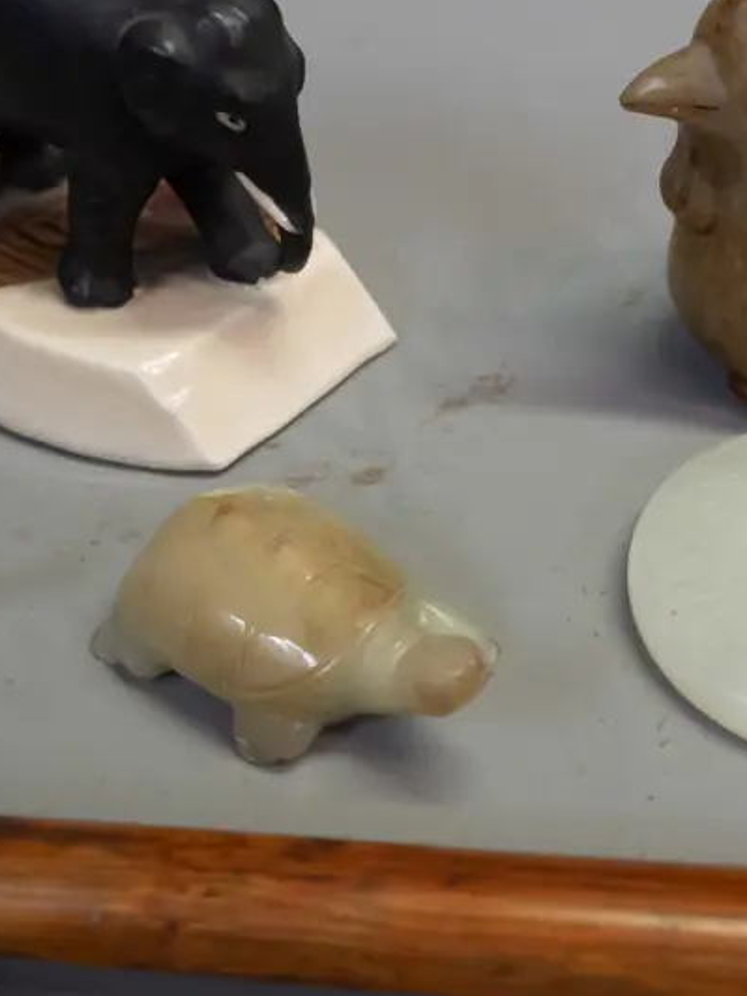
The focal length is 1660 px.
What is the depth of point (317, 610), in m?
0.229
